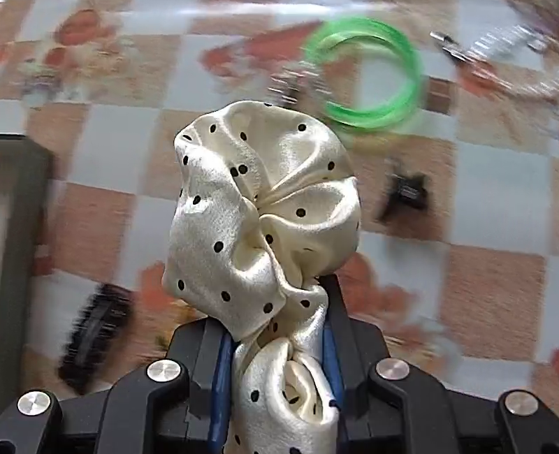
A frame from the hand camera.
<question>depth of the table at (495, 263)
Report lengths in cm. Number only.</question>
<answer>22.9</answer>
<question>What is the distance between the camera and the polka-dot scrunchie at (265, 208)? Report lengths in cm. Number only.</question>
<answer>10.4</answer>
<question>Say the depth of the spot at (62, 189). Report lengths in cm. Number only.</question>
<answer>29.0</answer>
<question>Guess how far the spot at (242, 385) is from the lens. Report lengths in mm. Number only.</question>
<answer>90</answer>
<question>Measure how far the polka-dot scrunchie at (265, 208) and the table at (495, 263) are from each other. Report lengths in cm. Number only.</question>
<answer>18.2</answer>
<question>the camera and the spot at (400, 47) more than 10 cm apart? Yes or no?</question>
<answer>Yes.</answer>
